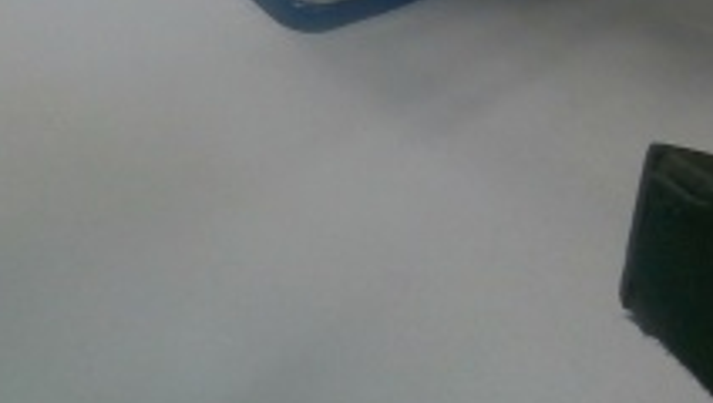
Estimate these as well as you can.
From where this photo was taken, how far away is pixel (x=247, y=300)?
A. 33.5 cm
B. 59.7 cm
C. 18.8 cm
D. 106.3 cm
C
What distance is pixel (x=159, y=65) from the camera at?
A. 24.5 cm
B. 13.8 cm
A
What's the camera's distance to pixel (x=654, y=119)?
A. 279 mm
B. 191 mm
A
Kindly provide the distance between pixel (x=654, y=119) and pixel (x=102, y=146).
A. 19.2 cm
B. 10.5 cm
A
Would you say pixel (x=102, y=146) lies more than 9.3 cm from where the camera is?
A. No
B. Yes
B
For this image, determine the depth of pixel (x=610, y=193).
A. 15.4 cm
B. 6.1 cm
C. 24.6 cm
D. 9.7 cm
C
